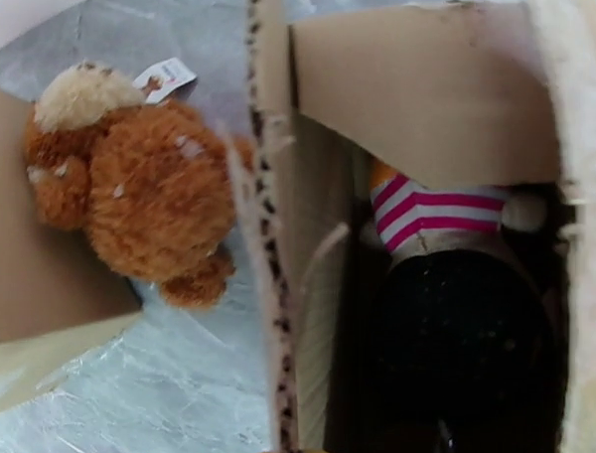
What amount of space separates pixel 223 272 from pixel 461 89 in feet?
0.671

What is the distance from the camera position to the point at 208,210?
0.200 metres

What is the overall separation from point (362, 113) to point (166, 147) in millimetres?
121

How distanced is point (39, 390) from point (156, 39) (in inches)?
11.88

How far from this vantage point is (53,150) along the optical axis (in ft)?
0.725

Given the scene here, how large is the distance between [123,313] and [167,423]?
0.097 m

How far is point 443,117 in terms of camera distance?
0.129m

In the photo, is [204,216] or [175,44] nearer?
[204,216]

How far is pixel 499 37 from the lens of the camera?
12.0 centimetres

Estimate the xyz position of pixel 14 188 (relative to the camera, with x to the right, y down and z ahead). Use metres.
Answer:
(-0.175, -0.028, 0.212)

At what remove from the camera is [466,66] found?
12.4cm

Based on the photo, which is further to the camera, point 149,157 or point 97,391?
point 97,391

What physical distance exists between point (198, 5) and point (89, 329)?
271mm

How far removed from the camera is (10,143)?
0.233 meters

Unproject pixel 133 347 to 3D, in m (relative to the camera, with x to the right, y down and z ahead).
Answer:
(-0.125, 0.090, 0.291)

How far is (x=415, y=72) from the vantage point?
5.04 inches

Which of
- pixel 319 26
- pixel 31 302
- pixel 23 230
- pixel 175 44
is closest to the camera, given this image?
pixel 319 26

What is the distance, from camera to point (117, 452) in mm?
284

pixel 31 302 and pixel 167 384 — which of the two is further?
pixel 167 384

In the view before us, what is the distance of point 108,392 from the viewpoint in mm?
289

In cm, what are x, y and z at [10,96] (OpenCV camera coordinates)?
(-23.5, -11.3, 26.6)

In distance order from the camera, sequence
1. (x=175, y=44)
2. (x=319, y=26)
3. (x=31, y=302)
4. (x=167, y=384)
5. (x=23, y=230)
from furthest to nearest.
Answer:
(x=175, y=44)
(x=167, y=384)
(x=23, y=230)
(x=31, y=302)
(x=319, y=26)

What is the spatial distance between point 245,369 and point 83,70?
230mm
